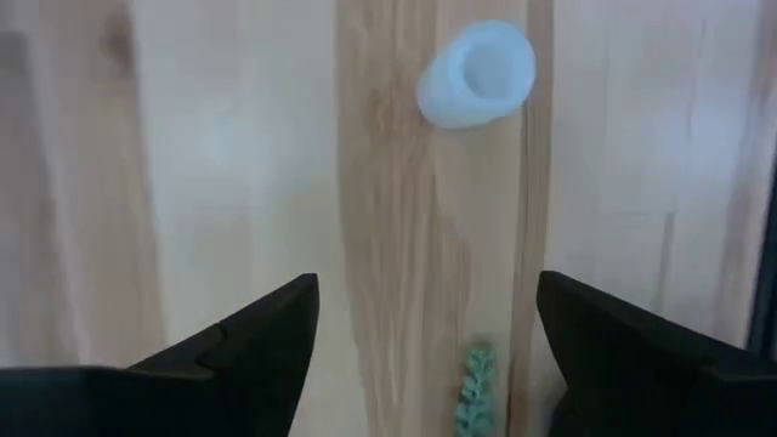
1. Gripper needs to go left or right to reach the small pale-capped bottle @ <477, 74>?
That's right.
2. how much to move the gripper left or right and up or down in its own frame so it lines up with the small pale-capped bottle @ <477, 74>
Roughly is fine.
Move the gripper 2 cm to the right and 6 cm up.
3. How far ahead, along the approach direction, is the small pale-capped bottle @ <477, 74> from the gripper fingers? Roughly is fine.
4 cm along the approach axis.
